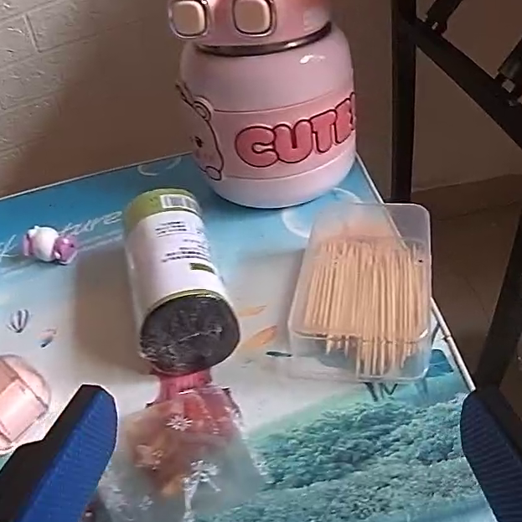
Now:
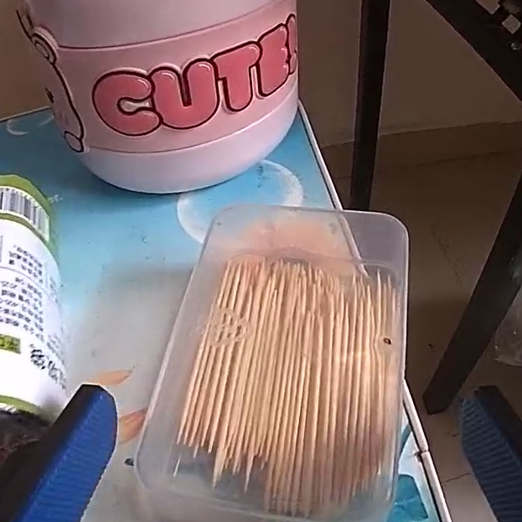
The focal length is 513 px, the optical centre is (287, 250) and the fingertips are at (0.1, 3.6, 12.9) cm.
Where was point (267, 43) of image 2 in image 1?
[340, 110]
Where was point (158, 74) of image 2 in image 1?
[278, 128]
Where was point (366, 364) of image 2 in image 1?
[410, 290]
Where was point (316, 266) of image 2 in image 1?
[376, 242]
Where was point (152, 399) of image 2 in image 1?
[287, 316]
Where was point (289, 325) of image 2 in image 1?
[363, 272]
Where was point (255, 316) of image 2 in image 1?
[343, 268]
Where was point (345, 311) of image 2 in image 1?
[396, 264]
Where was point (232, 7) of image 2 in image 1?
[318, 89]
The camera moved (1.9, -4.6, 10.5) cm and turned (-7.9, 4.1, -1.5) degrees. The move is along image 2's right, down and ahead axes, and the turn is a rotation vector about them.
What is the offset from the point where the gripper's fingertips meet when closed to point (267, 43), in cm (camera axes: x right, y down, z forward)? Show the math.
In image 1: (340, 110)
Lens distortion: too large to triangulate
Depth by eye ≈ 16.3 cm
Right of the camera ≈ -0.7 cm
Down from the camera ≈ -7.0 cm
From the fingertips = (right, down, depth) - fingertips = (-0.7, -7.0, 16.3) - (0.1, 3.6, 12.9) = (-0.8, -10.6, 3.4) cm
Would the fingertips close on that exact spot? no
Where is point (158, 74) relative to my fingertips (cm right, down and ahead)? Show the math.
In image 1: (278, 128)
Lens distortion: too large to triangulate
Depth by eye ≈ 15.0 cm
Right of the camera ≈ -4.0 cm
Down from the camera ≈ -5.5 cm
From the fingertips = (right, down, depth) - fingertips = (-4.0, -5.5, 15.0) - (0.1, 3.6, 12.9) = (-4.1, -9.1, 2.1) cm
Would the fingertips close on that exact spot? no
